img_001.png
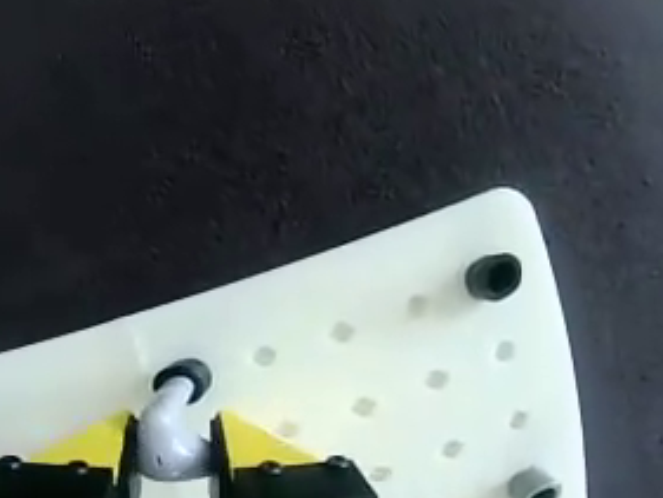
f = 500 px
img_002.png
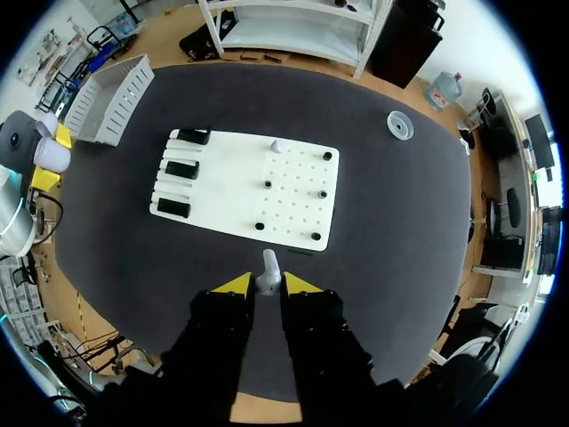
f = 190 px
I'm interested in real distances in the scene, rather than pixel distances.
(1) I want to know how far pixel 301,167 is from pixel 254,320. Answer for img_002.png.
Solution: Approximately 25.1 centimetres
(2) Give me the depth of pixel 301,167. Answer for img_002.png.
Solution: Approximately 27.6 centimetres
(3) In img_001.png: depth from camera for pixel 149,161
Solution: Approximately 13.1 centimetres
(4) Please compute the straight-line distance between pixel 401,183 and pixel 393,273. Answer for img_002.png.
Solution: Approximately 15.6 centimetres
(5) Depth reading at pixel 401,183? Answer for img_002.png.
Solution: Approximately 27.4 centimetres
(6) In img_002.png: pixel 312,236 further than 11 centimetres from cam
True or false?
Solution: True
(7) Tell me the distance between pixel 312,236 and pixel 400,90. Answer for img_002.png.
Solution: Approximately 168.3 centimetres
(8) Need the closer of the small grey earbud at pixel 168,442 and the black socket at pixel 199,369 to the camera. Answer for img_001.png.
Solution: The small grey earbud
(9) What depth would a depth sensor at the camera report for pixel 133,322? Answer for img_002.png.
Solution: Approximately 26.0 centimetres
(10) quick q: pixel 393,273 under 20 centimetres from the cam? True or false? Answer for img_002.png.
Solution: False
